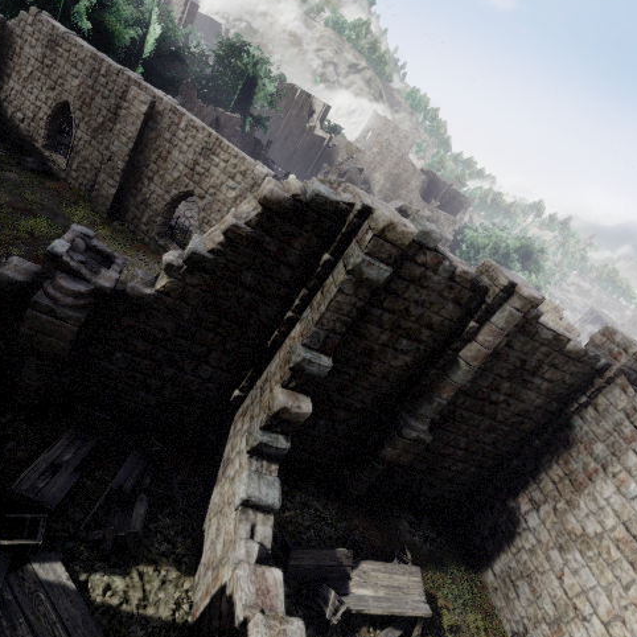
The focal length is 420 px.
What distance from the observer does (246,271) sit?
9541 mm

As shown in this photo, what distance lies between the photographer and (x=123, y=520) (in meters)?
9.25

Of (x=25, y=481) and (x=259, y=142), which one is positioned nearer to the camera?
(x=25, y=481)

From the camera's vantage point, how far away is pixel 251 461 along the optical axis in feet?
30.5

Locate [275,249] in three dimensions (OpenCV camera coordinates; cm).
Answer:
(-94, -158, 933)

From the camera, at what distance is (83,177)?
2136cm

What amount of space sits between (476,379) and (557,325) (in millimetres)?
25404

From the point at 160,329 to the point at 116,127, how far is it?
14.4m

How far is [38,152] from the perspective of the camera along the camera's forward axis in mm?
22038

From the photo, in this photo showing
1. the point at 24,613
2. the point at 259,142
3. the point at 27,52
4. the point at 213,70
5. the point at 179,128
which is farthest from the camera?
the point at 259,142

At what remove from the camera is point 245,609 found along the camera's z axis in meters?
6.92

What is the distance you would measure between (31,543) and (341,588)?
22.2 feet

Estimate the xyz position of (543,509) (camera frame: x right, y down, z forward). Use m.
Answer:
(6.68, 5.57, 12.87)

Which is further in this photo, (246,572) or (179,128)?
(179,128)

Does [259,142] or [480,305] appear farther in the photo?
[259,142]

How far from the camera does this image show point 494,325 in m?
10.6

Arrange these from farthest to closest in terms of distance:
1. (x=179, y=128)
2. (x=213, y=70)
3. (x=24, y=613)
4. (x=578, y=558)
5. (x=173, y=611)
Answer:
(x=213, y=70), (x=179, y=128), (x=578, y=558), (x=173, y=611), (x=24, y=613)

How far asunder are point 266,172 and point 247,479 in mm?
13047

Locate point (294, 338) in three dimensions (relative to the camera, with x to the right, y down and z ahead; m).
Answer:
(-0.55, 0.42, 9.80)

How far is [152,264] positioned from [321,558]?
14.3 m

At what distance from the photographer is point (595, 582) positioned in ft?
36.4

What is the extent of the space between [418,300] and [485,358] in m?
2.68

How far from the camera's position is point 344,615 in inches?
412
